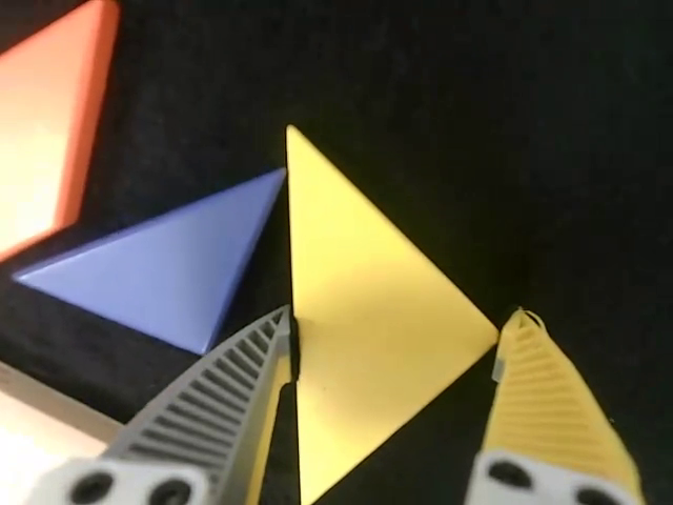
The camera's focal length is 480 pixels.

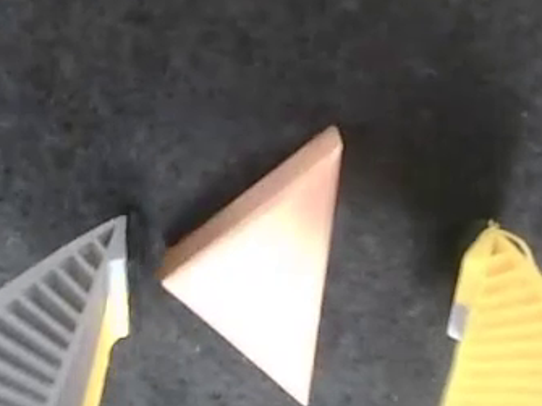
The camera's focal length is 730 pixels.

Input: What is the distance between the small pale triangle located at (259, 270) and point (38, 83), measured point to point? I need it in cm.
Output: 4.7 cm
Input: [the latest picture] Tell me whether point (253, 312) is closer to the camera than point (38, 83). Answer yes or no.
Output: No
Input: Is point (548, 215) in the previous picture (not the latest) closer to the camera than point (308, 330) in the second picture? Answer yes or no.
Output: Yes
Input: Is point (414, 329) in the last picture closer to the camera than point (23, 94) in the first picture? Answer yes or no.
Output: No
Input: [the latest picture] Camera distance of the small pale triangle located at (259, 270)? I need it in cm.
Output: 12.5 cm
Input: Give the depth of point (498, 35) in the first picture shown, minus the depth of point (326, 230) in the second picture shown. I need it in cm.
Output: -2.0 cm
